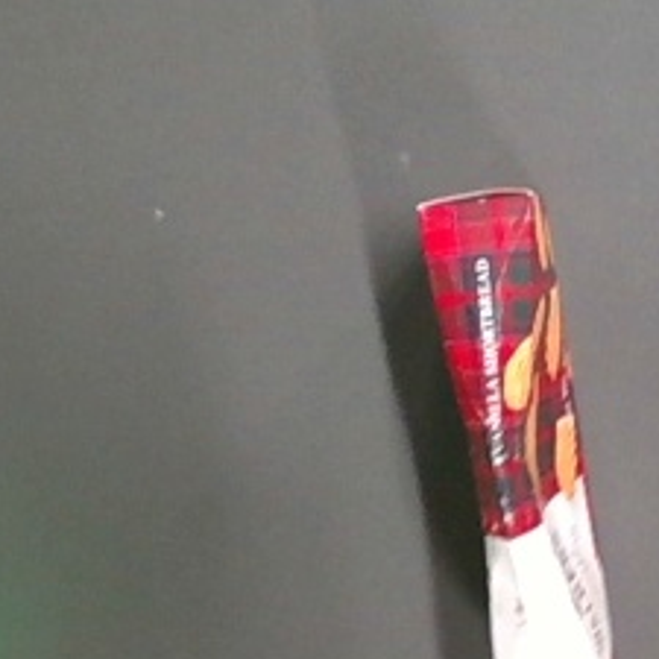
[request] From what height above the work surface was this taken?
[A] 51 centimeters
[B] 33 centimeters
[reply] [A] 51 centimeters
